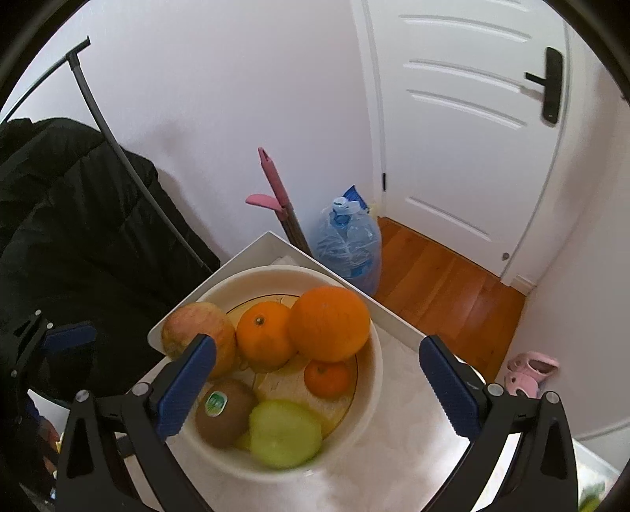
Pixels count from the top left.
Operator: Between the large orange at (329, 320) and the small orange at (325, 379), which one is actually bigger?
(A) the small orange
(B) the large orange
Robot: B
Operator: How do I get the large orange at (329, 320) to the location of the small orange at (325, 379)? Answer in camera directions: left/right, up/down, forward/back.
(A) 0.002 m to the left / 0.047 m down / 0.007 m forward
(B) 0.002 m to the left / 0.047 m up / 0.007 m forward
Robot: A
Operator: Along the camera's axes, how far is it from the bowl at (274, 279) to the large orange at (329, 320) in each of left/right, up/down and forward/back?
(A) 0.050 m to the left / 0.023 m down / 0.083 m back
(B) 0.050 m to the right / 0.023 m down / 0.083 m back
(C) 0.050 m to the left / 0.023 m up / 0.083 m back
(D) 0.050 m to the right / 0.023 m up / 0.083 m back
Robot: B
Operator: Tell me if the bowl at (274, 279) is up or down from the green apple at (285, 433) in this photo.
(A) up
(B) down
Robot: A
